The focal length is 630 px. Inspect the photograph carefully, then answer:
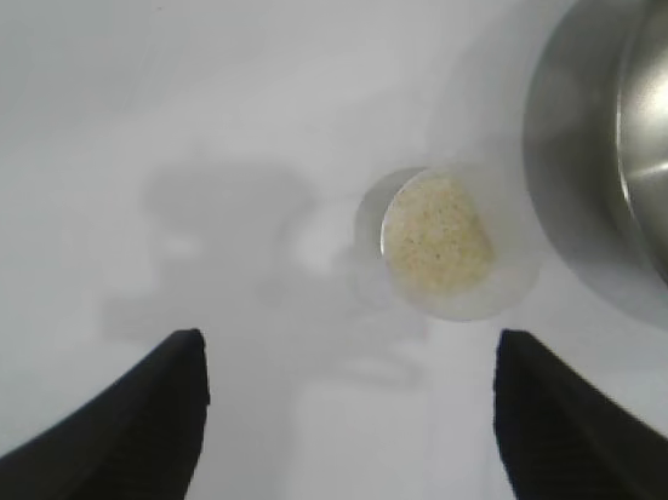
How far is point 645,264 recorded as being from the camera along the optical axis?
0.276 metres

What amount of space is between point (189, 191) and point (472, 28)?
17.6cm

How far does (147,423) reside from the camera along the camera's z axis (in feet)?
0.302

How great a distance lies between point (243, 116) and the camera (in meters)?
0.336

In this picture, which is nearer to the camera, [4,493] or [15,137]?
[4,493]

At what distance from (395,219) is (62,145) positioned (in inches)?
7.08

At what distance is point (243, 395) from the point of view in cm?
34.3

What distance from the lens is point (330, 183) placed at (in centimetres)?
33.9

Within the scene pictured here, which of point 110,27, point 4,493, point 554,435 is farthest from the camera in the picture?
point 110,27

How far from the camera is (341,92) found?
1.102ft

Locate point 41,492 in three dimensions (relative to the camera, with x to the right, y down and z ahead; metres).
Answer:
(-0.032, 0.026, 0.071)

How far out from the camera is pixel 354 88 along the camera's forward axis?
13.22 inches

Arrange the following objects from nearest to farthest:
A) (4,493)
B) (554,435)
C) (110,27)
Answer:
(4,493) → (554,435) → (110,27)

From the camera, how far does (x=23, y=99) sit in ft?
1.094

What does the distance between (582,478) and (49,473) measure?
0.220 ft

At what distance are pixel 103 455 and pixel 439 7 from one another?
31.2cm

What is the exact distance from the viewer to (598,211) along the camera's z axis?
34.2 cm

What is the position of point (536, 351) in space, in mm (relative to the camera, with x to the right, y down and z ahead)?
(36, 18, 110)

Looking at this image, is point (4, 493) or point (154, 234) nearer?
point (4, 493)

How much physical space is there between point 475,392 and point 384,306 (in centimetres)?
6.9

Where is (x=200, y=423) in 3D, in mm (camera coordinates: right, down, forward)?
(-25, 32, 119)

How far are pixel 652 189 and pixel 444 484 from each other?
0.198 meters
